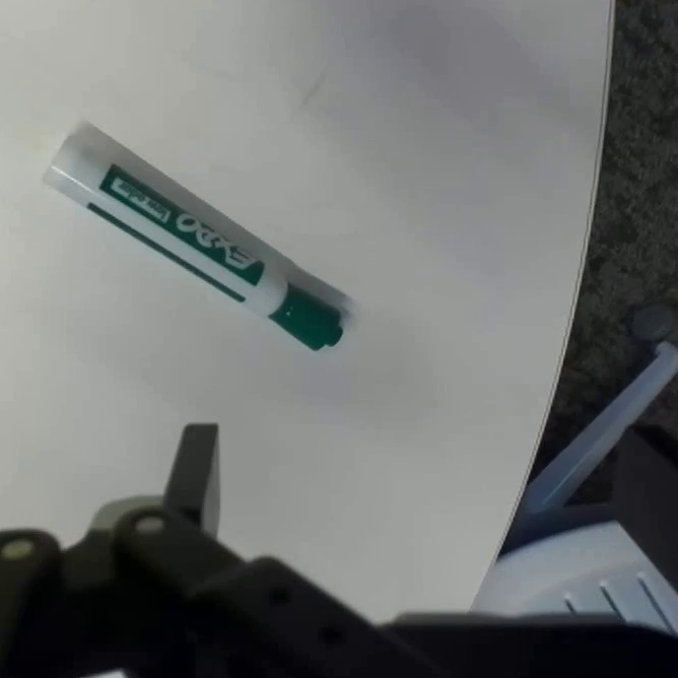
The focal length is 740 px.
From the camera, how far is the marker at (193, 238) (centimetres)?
About 25.7 cm.
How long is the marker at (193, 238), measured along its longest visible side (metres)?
About 0.119 m, I think.
